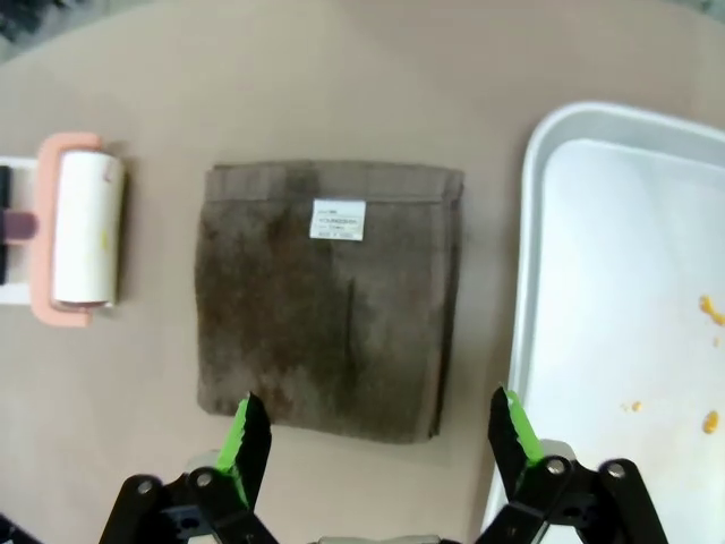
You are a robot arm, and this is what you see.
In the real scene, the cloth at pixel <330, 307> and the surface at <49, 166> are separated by twenty-two centimetres, point to point.
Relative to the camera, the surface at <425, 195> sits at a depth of twenty-three centimetres.
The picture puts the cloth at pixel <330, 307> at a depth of twenty-four centimetres.
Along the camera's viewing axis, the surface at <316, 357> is twenty-five centimetres out.
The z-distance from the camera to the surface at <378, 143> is twenty-five centimetres.
